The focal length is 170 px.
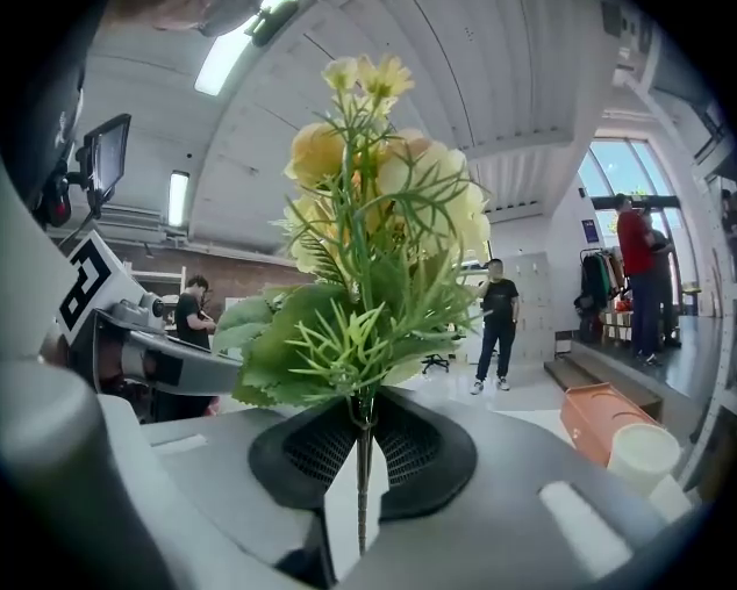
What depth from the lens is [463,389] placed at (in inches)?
74.82

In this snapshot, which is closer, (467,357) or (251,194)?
(251,194)

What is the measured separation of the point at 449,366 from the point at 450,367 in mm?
62

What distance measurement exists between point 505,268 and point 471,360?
165.8 centimetres

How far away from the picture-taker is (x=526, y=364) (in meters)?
2.148

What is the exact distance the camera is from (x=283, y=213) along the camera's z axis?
105.37 inches

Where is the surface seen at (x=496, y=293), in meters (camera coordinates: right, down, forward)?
(1.510, -0.027, 1.800)

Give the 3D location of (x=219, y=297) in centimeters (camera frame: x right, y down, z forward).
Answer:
(-313.7, 4.6, 302.7)

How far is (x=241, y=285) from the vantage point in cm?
344.9

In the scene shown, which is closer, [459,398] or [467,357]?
[459,398]

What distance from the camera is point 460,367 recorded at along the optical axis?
2670mm

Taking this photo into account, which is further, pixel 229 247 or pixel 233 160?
pixel 229 247

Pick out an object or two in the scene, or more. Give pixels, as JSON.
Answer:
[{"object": "flowers", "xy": [367, 230]}]

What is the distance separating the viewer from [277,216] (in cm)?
272.8

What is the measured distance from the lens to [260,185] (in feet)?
6.324

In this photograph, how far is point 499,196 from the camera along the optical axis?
2424 mm

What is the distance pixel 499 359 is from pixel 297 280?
473.8 cm

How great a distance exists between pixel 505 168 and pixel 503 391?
2918mm
